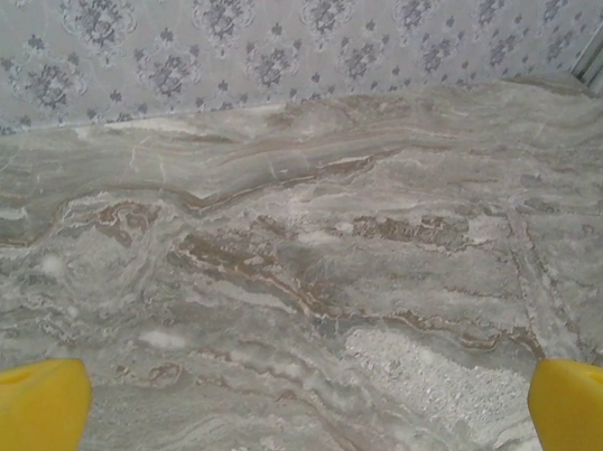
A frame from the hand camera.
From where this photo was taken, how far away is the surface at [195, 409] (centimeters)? about 29.5 centimeters
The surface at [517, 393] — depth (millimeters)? about 335 millimeters
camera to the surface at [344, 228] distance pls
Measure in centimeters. about 41.3 centimeters
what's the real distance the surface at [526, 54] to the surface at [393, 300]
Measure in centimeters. about 49.3 centimeters
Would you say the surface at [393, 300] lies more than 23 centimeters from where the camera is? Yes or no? yes
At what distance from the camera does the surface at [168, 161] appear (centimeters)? about 43.4 centimeters
